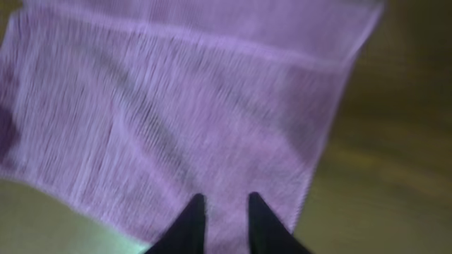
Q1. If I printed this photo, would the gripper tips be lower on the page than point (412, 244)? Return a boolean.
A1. false

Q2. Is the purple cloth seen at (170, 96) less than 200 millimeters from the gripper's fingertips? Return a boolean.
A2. true

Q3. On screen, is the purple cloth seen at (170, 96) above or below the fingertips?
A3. above

